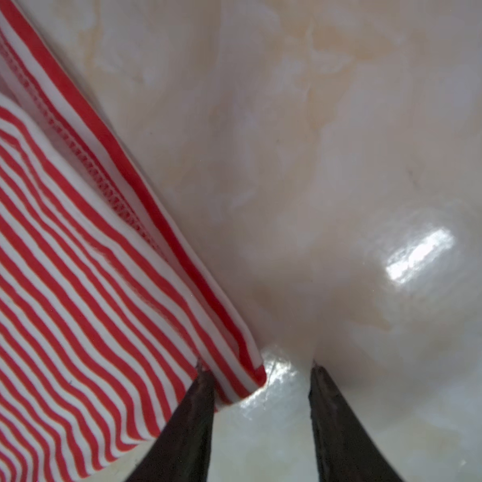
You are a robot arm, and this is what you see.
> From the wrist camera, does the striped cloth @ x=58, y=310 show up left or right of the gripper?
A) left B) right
A
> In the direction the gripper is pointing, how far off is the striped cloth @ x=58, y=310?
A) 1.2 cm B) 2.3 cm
B
